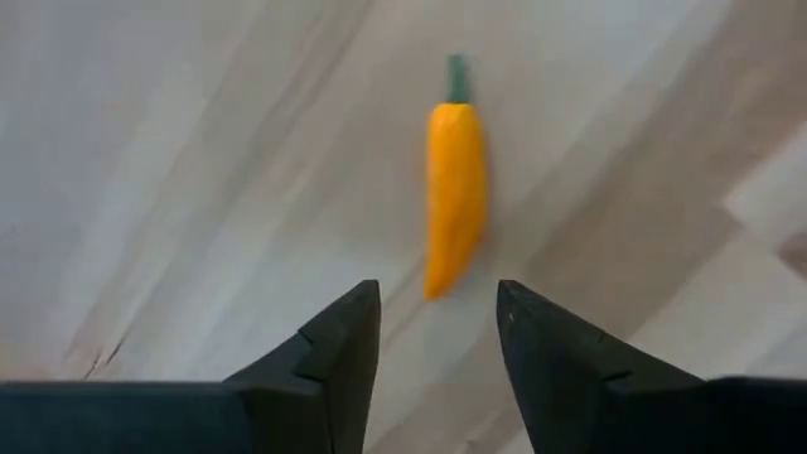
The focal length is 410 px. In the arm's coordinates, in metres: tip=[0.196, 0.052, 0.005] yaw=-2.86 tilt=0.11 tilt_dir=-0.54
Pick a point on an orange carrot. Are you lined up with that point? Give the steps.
Orange carrot: pixel (455, 189)
Spot straight below the gripper: (443, 288)
Error right in the image ≈ 0.003 m
Error up in the image ≈ 0.028 m
Image right, in the arm's axes = (cos(yaw), sin(yaw)) = (cos(-2.86), sin(-2.86)) = (-0.961, -0.278)
Image up, in the arm's axes = (-sin(yaw), cos(yaw)) = (0.278, -0.961)
Move = error right · image right + error up · image up = 0.003 · (-0.961, -0.278) + 0.028 · (0.278, -0.961) = (0.005, -0.028) m
Target = tip + move = (0.196, 0.052) + (0.005, -0.028) = (0.201, 0.024) m
Distance to move = √(0.005² + (-0.028)²) = 0.028 m
Lined up (within 0.02 m)? 0.028 ≥ 0.02, so no
